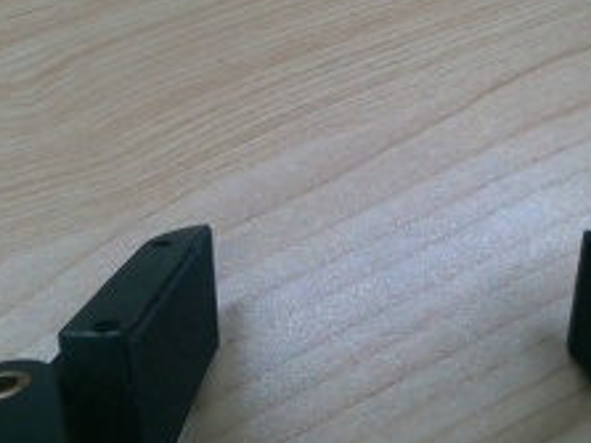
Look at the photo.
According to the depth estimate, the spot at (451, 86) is 13.8 cm from the camera.
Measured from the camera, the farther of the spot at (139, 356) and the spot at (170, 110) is the spot at (170, 110).
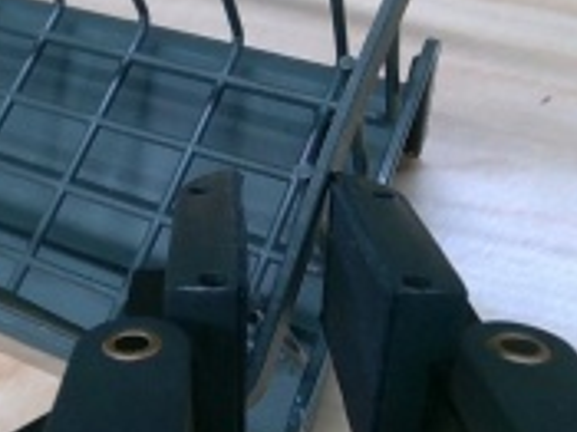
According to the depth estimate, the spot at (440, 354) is 8.0 cm from the camera.
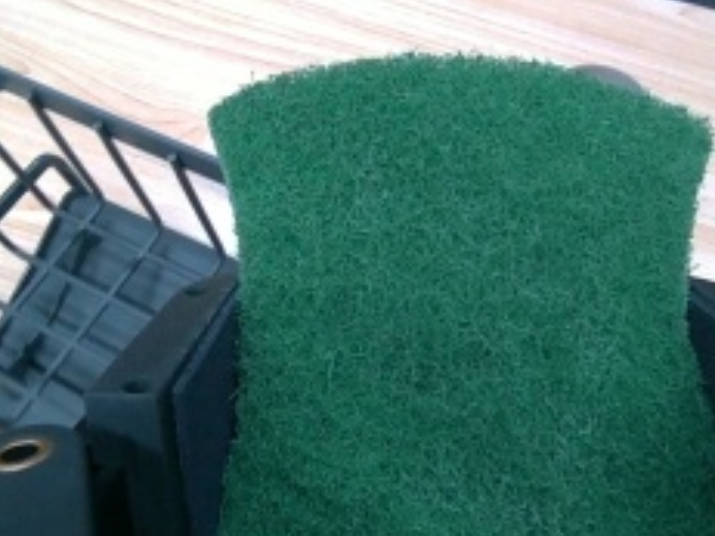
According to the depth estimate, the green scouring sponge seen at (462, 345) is 7.7 cm from the camera.
